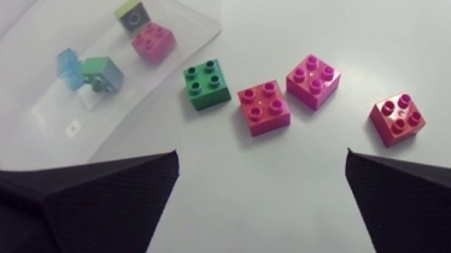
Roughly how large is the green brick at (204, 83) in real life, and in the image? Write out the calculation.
Physical size ≈ 3.7 cm
Edge pixels: (198, 63), (212, 105)
Size in pixels = √((212 − 198)² + (105 − 63)²) = 44 px
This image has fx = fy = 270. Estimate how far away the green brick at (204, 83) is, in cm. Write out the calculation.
Distance = focal length × physical size ÷ size in pixels = 270 × 3.7 ÷ 44 = 22.7 cm
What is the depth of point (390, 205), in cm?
7.2
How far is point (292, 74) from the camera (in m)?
0.213
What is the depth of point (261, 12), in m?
0.283
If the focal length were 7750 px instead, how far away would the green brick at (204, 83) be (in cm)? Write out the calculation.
Distance = focal length × physical size ÷ size in pixels = 7750 × 3.7 ÷ 44 = 651.7 cm
